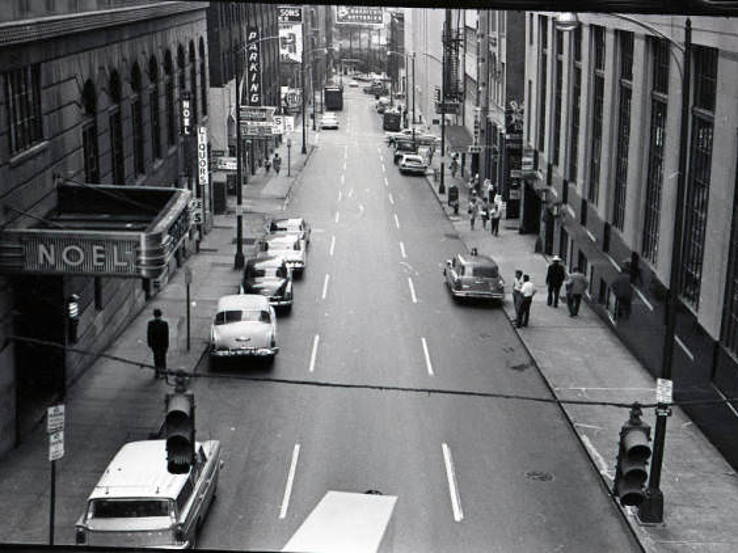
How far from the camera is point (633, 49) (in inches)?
1199

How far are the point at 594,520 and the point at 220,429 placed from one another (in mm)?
8288

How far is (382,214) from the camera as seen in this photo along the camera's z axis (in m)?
56.3

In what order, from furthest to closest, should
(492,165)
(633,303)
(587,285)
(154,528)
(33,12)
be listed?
1. (492,165)
2. (587,285)
3. (633,303)
4. (33,12)
5. (154,528)

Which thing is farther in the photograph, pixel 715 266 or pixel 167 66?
pixel 167 66

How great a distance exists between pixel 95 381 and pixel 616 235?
15.9 m

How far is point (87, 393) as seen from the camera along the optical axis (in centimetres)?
2454

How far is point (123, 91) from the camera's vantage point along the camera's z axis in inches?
1270

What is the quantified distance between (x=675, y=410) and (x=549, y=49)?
24.4 meters

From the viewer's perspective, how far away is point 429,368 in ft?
89.8

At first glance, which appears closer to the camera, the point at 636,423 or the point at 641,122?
the point at 636,423

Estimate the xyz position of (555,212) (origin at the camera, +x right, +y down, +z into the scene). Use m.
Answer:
(7.31, -2.50, 41.94)

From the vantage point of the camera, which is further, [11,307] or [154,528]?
[11,307]

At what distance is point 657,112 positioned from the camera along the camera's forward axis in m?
28.2

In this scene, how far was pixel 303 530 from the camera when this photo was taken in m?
12.5

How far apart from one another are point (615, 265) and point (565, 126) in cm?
1081

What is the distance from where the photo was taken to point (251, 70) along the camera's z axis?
59.3 meters

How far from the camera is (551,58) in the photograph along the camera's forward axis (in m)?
44.5

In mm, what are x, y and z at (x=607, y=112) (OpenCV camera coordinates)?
(7436, -5129, 33316)

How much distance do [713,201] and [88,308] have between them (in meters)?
15.4

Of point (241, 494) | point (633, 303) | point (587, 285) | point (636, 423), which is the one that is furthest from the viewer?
point (587, 285)

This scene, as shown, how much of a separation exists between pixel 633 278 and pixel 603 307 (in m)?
3.60

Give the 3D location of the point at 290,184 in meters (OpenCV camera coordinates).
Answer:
(-5.02, -5.89, 67.80)
